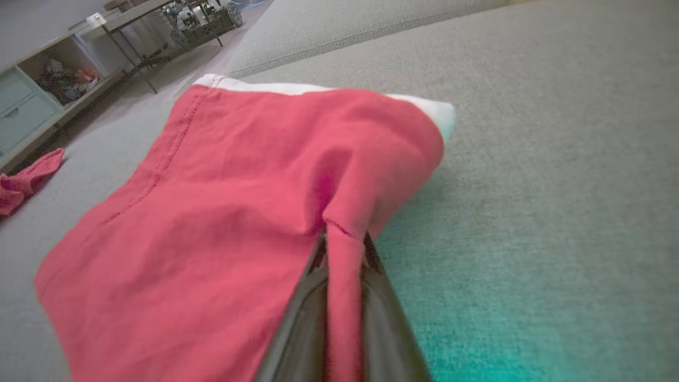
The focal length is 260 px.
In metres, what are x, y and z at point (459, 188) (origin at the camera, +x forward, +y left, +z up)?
(0.119, -0.054, 0.001)

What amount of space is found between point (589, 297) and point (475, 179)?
0.058 metres

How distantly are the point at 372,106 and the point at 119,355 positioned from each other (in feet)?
0.396

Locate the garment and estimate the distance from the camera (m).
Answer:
(211, 213), 0.105 m

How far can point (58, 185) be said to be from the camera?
0.273 meters

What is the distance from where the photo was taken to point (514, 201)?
10.8 cm

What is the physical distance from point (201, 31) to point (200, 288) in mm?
2813

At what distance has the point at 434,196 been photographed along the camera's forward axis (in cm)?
12.1

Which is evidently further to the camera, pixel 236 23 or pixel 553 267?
pixel 236 23

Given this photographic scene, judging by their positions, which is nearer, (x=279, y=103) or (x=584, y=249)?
(x=584, y=249)

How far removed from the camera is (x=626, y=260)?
0.085 m

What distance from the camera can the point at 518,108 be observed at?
0.140m

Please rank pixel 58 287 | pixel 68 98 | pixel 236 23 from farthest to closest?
pixel 236 23 > pixel 68 98 > pixel 58 287

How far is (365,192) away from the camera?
84 mm

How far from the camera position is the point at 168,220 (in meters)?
0.106

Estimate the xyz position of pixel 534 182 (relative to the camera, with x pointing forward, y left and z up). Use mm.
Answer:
(111, -83, 4)

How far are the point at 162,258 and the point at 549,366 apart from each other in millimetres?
135

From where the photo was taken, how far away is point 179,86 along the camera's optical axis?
1679mm
